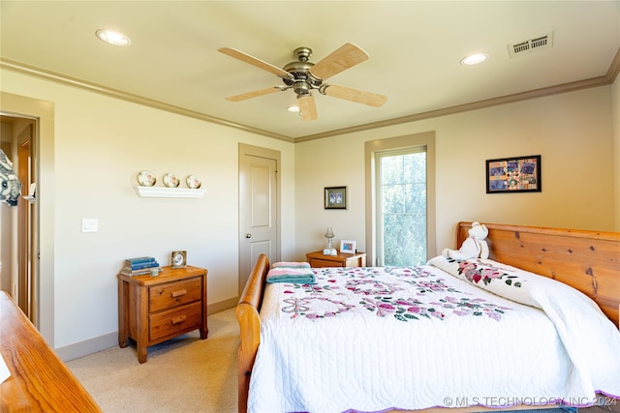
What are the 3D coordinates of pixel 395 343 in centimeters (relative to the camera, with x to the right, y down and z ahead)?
(44, 70, 145)

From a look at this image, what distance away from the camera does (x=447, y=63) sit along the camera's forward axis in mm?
2193

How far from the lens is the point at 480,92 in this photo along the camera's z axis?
2.74 m

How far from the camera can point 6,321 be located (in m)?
1.18

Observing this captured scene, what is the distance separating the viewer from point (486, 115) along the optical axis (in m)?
2.97

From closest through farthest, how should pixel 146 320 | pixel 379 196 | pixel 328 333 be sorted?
pixel 328 333 < pixel 146 320 < pixel 379 196

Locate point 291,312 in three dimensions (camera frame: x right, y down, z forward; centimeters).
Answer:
(-11, 60, 161)

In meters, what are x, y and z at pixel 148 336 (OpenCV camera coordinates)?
(-1.42, 1.15, 2.50)

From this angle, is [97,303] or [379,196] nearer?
[97,303]

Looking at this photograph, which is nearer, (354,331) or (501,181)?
(354,331)

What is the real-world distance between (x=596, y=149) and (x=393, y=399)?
8.93ft

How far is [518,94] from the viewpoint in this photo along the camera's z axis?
275 centimetres

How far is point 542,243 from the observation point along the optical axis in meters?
2.04

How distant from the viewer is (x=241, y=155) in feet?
12.7

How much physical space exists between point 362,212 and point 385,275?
1508mm

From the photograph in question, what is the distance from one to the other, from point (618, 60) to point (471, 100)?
1.04 meters

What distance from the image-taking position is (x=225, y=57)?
6.91 ft

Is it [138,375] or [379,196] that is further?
[379,196]

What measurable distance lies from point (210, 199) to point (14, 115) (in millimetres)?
1822

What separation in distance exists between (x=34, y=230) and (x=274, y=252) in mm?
2697

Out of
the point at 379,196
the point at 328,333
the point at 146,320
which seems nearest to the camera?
the point at 328,333

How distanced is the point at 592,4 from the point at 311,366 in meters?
2.45

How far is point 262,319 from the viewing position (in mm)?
1519
